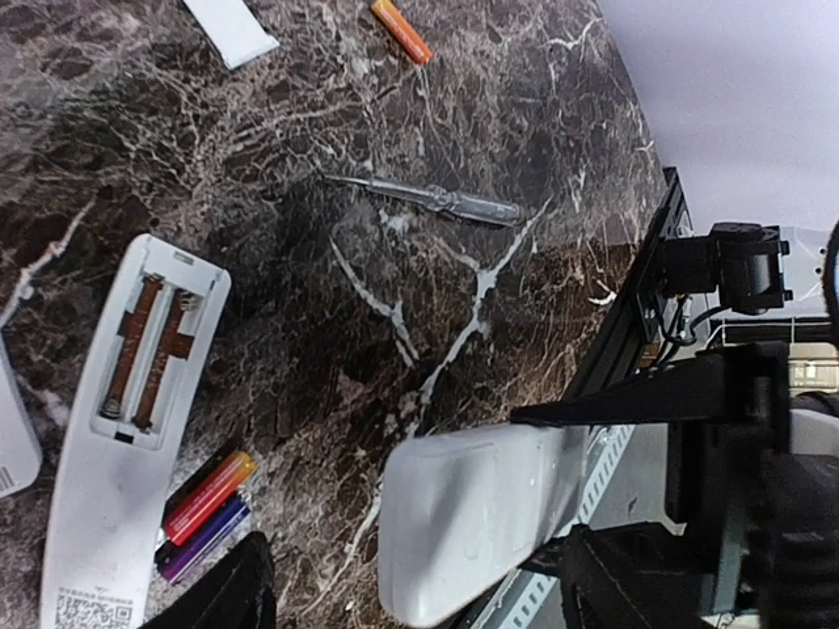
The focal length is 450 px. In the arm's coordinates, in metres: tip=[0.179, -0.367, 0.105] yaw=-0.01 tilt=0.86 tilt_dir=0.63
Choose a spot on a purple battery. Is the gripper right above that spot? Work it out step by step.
Purple battery: pixel (219, 524)
Where the gripper would land: (382, 536)
Offset right in the image: about -0.021 m
Offset up in the image: about -0.016 m (measured parallel to the ground, though from here the point appears above the landing spot)
Image right, in the arm's axes = (cos(yaw), sin(yaw)) = (cos(-0.01), sin(-0.01)) = (1.000, -0.010)
Image up, in the arm's axes = (-sin(yaw), cos(yaw)) = (0.010, 1.000)
Move = offset right * image right + offset up * image up = -0.021 * (1.000, -0.010) + (-0.016) * (0.010, 1.000) = (-0.021, -0.016) m
Goal = tip + move = (0.179, -0.367) + (-0.021, -0.016) = (0.158, -0.383) m
Length of the move = sqrt((-0.021)^2 + (-0.016)^2) = 0.026 m
Lined up (within 0.02 m)? 0.026 >= 0.02, so no
